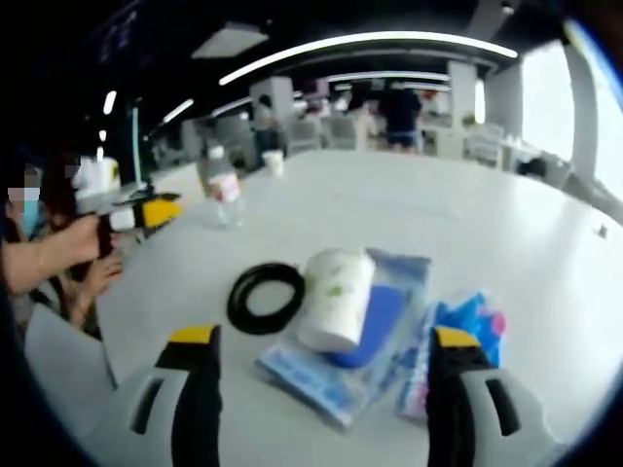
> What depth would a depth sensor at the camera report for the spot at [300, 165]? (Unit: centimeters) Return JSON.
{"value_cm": 81.3}
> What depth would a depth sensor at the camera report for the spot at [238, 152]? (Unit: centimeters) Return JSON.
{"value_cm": 355.2}
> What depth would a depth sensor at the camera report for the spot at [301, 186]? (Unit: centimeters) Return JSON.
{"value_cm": 59.4}
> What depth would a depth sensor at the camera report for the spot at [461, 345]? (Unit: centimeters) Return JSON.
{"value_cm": 7.1}
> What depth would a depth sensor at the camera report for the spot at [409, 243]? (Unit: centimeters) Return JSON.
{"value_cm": 31.7}
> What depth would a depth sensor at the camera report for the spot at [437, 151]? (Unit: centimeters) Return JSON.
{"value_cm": 242.2}
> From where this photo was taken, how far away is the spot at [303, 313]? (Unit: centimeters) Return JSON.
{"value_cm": 16.4}
